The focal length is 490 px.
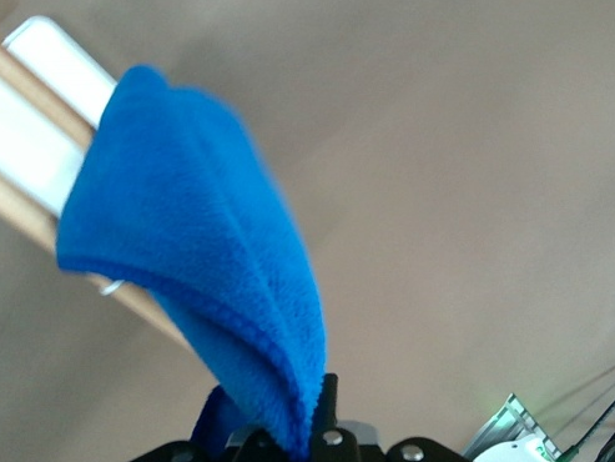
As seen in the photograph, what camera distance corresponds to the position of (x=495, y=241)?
20.44 inches

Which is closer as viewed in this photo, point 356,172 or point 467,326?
point 356,172

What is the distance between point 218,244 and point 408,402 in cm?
45.6

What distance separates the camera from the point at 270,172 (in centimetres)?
40.4

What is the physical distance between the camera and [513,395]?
60.0 cm

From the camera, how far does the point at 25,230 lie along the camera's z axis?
0.23m

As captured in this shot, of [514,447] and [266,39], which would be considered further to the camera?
[514,447]

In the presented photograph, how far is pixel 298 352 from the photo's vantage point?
0.13 meters

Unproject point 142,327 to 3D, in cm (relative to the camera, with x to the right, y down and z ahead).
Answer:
(-13.2, 7.8, 40.1)

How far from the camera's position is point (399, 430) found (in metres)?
0.54

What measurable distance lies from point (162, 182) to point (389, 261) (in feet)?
1.11

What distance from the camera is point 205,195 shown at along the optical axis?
157mm

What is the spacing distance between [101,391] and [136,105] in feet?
0.91

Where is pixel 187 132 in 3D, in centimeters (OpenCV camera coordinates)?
(-4.6, -3.8, 18.9)

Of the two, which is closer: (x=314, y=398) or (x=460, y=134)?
(x=314, y=398)

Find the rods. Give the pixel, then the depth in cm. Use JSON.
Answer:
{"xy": [15, 80], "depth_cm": 23.4}

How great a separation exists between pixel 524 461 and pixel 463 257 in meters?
0.30

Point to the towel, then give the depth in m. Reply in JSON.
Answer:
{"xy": [196, 256], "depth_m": 0.140}

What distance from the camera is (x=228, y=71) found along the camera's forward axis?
36.9 cm
